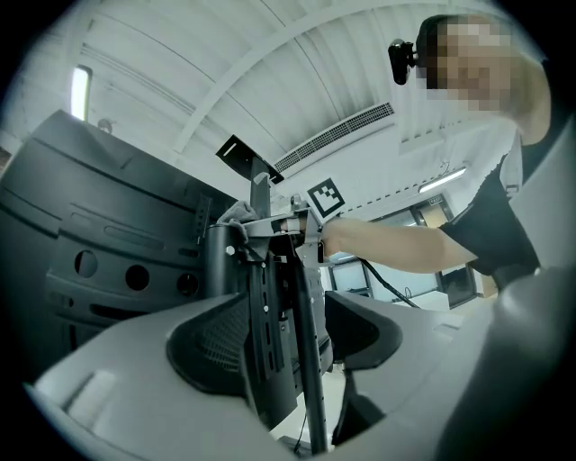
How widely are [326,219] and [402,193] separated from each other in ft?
12.40

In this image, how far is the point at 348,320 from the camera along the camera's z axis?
62mm

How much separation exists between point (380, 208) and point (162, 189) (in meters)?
3.88

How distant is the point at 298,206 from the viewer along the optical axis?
24.8 cm

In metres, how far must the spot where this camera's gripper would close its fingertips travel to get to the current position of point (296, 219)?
0.13

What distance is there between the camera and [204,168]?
5.220ft

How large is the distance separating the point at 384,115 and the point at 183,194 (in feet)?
5.38

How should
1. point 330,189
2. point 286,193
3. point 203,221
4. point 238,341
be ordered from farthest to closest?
point 286,193 → point 203,221 → point 330,189 → point 238,341

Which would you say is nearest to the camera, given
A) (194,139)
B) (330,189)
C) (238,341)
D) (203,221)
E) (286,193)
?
(238,341)

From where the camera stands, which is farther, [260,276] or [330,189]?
[260,276]

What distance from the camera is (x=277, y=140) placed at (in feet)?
4.63

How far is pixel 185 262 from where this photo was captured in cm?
16.7

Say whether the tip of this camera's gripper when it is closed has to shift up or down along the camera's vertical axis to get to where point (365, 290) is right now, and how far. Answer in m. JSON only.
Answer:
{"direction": "down", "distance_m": 1.499}

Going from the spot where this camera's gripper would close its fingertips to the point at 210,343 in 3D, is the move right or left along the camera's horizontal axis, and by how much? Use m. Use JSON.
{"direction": "left", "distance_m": 0.044}

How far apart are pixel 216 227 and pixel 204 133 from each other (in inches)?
64.18

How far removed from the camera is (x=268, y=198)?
0.39 meters

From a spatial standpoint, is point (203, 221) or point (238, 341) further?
point (203, 221)

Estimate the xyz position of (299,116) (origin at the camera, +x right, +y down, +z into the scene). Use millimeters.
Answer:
(133, -1158, 1174)

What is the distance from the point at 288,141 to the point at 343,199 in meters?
1.57

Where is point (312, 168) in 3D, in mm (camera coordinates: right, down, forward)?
(308, -698, 1502)

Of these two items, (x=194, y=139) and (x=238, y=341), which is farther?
(x=194, y=139)

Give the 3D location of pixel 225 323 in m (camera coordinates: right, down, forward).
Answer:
(-0.033, 0.052, 0.062)

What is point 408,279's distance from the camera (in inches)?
95.69

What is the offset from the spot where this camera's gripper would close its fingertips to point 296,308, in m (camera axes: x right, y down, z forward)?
(0.016, 0.138, 0.189)

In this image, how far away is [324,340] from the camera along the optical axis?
0.54 meters

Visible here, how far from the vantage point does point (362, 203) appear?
119.80 inches

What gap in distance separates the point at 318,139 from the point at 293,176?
52.2cm
